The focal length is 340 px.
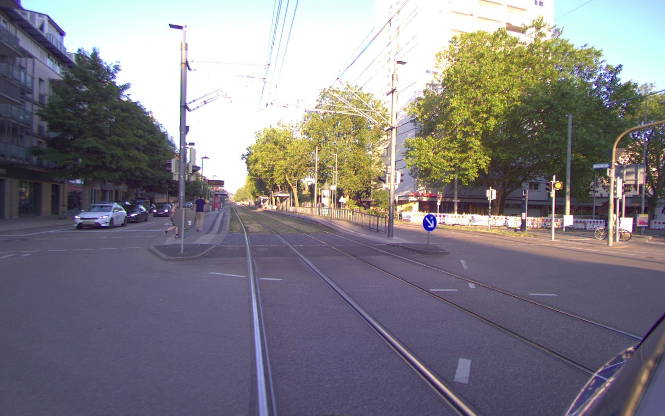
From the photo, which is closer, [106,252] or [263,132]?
[106,252]

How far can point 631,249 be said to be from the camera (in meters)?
14.8

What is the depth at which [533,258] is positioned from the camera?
10.4 meters

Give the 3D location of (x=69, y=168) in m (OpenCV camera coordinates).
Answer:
(-21.78, -2.88, 28.97)

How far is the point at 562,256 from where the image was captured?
36.0 ft

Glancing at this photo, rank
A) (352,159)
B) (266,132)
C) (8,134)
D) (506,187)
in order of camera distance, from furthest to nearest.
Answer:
(266,132), (352,159), (506,187), (8,134)

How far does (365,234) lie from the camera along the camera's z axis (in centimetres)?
1725

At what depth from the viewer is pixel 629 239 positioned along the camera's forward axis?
19.5 m

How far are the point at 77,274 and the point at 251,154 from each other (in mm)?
69375

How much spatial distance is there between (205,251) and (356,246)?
5.22 metres

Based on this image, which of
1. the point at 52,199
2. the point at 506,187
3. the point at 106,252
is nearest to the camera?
the point at 106,252

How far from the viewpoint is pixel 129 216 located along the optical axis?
26322mm

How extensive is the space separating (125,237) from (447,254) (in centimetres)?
1241

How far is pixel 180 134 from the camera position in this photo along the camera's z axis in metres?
14.2

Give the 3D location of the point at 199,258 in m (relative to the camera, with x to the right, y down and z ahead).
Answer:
(-3.36, 1.37, 9.00)

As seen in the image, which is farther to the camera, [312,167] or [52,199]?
[312,167]

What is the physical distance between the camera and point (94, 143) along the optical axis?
88.4 ft

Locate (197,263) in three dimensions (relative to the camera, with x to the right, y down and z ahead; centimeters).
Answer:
(-318, 139, 839)

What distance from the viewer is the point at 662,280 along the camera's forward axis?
24.5 feet

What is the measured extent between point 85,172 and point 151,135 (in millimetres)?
17291

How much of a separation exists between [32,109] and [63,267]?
1092 inches

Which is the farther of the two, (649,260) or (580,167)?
(580,167)

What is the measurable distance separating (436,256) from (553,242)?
992cm
